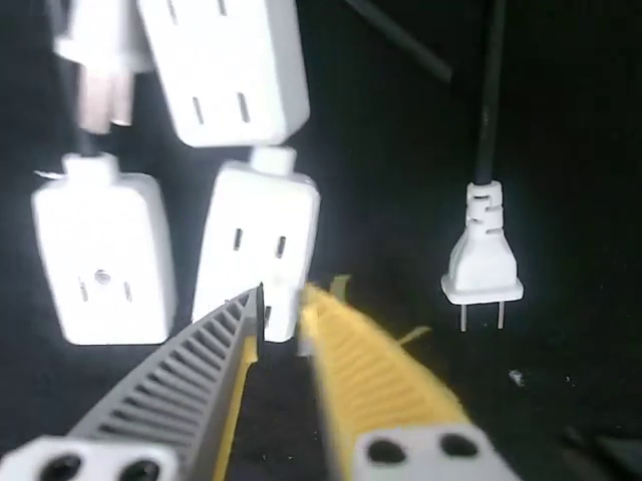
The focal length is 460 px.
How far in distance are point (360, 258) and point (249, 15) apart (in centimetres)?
7.7

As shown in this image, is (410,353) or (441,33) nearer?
(441,33)

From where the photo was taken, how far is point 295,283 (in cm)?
12.8

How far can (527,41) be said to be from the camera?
11.7cm

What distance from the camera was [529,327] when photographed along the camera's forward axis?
15.7 centimetres

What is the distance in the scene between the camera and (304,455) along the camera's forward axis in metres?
0.181

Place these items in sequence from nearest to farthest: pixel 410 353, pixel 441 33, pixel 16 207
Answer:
pixel 441 33 → pixel 16 207 → pixel 410 353

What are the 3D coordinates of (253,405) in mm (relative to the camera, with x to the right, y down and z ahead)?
(-20, 63, 168)

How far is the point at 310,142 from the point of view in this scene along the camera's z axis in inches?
4.93

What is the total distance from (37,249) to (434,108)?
0.420 feet

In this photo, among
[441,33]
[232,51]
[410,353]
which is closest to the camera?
[232,51]

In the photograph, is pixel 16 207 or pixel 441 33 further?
pixel 16 207

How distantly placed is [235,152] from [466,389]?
0.392 feet

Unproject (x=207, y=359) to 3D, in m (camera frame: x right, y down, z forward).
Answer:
(-0.022, 0.027, 0.098)

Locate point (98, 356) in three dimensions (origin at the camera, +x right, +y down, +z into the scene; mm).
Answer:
(-73, 42, 159)

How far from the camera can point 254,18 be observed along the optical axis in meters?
0.091

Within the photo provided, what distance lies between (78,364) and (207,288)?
6.8cm

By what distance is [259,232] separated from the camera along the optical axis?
121 millimetres

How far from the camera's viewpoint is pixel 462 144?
13.0 cm

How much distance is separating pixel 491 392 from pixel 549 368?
2.2cm

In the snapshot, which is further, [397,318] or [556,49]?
[397,318]

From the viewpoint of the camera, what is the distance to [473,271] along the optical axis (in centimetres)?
14.0
